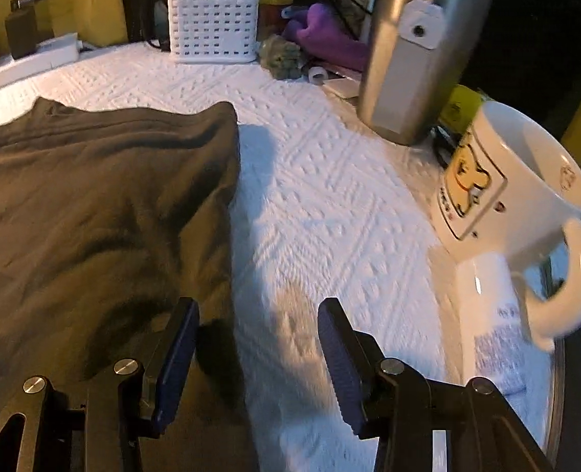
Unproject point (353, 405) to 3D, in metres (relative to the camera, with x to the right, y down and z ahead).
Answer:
(0.018, 0.045, 0.074)

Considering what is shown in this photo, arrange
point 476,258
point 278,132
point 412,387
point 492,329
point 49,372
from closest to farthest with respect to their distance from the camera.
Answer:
1. point 412,387
2. point 49,372
3. point 492,329
4. point 476,258
5. point 278,132

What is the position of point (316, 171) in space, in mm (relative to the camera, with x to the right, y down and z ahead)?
(18, -43, 209)

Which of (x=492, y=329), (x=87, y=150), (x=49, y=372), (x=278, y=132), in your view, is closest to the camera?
(x=49, y=372)

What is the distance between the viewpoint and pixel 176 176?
168mm

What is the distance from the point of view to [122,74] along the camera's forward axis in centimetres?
26.9

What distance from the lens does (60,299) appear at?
0.110 meters

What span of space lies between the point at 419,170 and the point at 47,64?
439 millimetres

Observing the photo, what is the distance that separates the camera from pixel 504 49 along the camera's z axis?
0.377 metres

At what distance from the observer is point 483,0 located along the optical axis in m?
0.136

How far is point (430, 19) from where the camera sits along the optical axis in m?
0.149

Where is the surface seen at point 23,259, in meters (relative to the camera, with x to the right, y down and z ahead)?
(-0.138, 0.014, 0.121)

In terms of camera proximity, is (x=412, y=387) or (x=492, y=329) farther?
(x=492, y=329)

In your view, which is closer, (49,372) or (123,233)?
(49,372)

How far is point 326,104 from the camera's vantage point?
10.56 inches

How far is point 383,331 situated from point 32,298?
0.172 metres

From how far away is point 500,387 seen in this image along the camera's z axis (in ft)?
0.367

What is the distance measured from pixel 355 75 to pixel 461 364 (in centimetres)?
27.9

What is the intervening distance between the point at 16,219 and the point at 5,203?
0.067 feet

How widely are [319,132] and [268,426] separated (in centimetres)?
20.4

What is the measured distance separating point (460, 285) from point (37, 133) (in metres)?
0.307

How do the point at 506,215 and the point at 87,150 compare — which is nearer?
the point at 506,215

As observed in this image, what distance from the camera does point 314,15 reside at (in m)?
0.259
